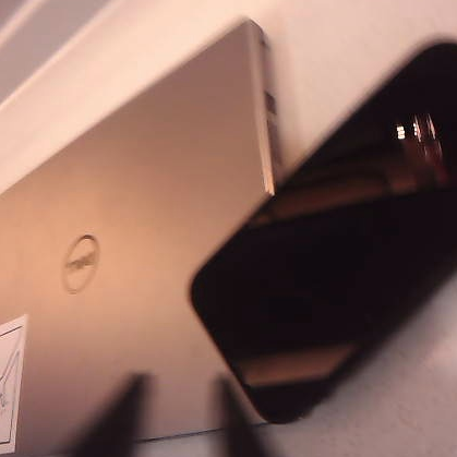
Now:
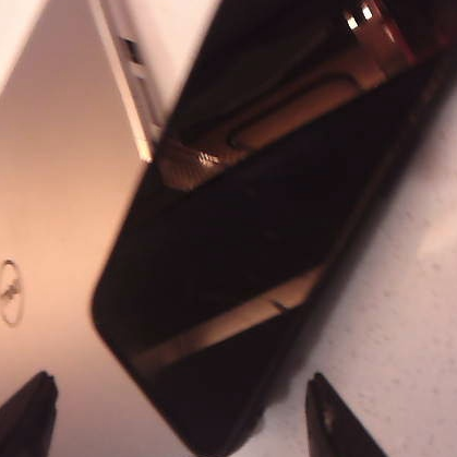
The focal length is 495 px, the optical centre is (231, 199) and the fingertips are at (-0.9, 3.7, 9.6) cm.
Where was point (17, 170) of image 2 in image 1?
[126, 165]
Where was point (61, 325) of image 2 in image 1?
[131, 300]
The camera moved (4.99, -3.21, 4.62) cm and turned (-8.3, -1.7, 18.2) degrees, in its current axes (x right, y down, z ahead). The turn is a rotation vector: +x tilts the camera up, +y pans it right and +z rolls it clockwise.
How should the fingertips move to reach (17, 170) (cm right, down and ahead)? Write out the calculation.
Match in image 1: (126, 165)
Lens distortion: small
Corrected for the turn = (126, 165) rotated by (8.3, 1.7, -18.2) degrees = (123, 126)
Shift in x = 123 - 17 = 106 px
Pixels from centre = 123 - 231 = -108 px
Depth = (focal length * move right - pixels from centre * move ahead) / shift = (495 * 4.99 - (-108) * 4.62) / 106 = (2470.05 - (-498.96)) / 106 = 2969.01 / 106 = 28.0 cm
Right of the camera = (x - centre x) * depth / focal length = (17 - 231) * 28.0 / 495 = -12.1 cm
Down from the camera = (y - centre y) * depth / focal length = (170 - 199) * 28.0 / 495 = -1.6 cm
Offset = (right, down, depth) - fingertips = (-12.1, -1.6, 28.0) - (-0.9, 3.7, 9.6) = (-11.2, -5.3, 18.4) cm
Would closing now pinch that exact spot? no
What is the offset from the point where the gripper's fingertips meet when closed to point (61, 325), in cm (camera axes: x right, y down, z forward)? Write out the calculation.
Match in image 1: (131, 300)
Lens distortion: small
Corrected for the turn = (131, 300) rotated by (8.3, 1.7, -18.2) degrees = (172, 251)
Shift in x = 172 - 61 = 111 px
Pixels from centre = 172 - 231 = -59 px
Depth = (focal length * move right - pixels from centre * move ahead) / shift = (495 * 4.99 - (-59) * 4.62) / 111 = (2470.05 - (-272.58)) / 111 = 2742.63 / 111 = 24.7 cm
Right of the camera = (x - centre x) * depth / focal length = (61 - 231) * 24.7 / 495 = -8.5 cm
Down from the camera = (y - centre y) * depth / focal length = (325 - 199) * 24.7 / 495 = 6.3 cm
Offset = (right, down, depth) - fingertips = (-8.5, 6.3, 24.7) - (-0.9, 3.7, 9.6) = (-7.6, 2.6, 15.1) cm
Would closing now pinch that exact spot? no
